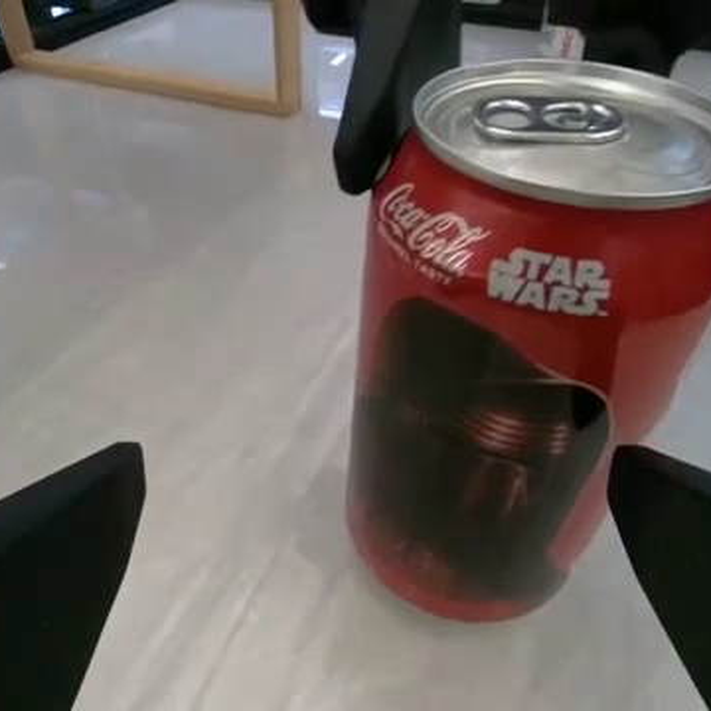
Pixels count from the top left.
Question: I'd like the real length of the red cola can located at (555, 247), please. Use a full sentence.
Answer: Measured end to end, the red cola can located at (555, 247) is approximately 12.6 cm.

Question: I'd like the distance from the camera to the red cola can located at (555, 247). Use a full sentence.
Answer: The camera depth at the red cola can located at (555, 247) is 9.6 cm.

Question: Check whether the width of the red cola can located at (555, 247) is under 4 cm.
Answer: no

